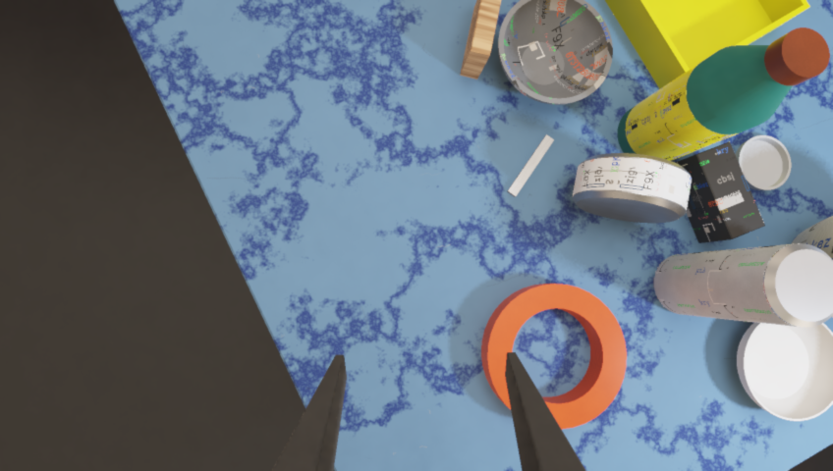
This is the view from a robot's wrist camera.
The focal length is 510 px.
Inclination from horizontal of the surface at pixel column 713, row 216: 90 deg
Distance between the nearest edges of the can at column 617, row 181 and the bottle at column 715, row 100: 2.0 cm
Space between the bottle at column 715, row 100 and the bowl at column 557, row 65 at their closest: 3.8 cm
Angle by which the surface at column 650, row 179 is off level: 8 deg
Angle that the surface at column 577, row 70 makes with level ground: 43 deg
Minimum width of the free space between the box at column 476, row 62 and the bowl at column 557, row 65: 0.6 cm
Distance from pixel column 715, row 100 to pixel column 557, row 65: 15.3 cm
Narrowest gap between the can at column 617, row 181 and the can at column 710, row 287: 3.3 cm
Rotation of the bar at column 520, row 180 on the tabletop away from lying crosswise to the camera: 55 deg
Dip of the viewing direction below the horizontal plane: 83 deg
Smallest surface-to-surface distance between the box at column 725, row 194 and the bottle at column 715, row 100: 0.3 cm
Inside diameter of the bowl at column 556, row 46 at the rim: 8.9 cm
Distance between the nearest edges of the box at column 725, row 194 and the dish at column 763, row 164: 2.7 cm
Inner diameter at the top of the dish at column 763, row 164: 4.6 cm
